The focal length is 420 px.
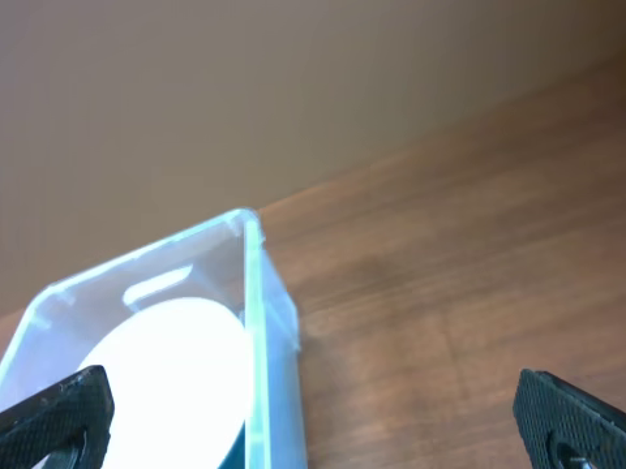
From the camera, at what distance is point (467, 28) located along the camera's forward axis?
1.756 ft

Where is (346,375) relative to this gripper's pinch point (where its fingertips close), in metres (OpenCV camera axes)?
(0.030, 0.101, 0.309)

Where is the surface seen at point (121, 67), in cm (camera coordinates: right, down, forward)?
(-23.6, -20.8, 52.7)

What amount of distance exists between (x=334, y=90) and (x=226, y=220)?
25.7 centimetres

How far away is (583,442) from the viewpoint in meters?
0.072

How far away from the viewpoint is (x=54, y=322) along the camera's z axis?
463mm

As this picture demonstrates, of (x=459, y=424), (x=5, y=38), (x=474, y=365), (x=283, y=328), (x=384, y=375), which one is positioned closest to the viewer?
(x=459, y=424)

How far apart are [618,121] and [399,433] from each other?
1.435 ft

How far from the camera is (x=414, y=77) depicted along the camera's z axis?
0.567 meters

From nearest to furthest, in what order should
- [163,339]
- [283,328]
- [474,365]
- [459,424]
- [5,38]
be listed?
[459,424] < [474,365] < [283,328] < [163,339] < [5,38]

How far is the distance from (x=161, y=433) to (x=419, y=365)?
254mm

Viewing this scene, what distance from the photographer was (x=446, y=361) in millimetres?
373

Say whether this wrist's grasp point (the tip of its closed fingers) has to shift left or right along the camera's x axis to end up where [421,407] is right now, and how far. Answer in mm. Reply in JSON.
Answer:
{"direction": "right", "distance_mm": 90}

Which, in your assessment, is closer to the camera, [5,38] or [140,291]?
[140,291]

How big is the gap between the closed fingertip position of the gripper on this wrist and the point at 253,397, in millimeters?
199

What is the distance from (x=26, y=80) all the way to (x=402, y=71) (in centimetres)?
47.4

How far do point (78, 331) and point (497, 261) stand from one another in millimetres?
462

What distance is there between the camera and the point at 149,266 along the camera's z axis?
1.493 ft

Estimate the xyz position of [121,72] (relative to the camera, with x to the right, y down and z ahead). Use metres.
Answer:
(-0.238, -0.203, 0.531)

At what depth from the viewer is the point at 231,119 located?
58.1 centimetres

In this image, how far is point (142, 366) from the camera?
44.4 centimetres

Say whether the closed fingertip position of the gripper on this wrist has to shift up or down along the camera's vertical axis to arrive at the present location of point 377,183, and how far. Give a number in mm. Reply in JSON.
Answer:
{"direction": "up", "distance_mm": 106}

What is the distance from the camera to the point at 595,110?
512 mm

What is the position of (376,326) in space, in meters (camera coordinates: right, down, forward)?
(0.065, 0.093, 0.429)

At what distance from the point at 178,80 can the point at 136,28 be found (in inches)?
2.86

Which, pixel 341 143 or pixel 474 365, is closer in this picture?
pixel 474 365
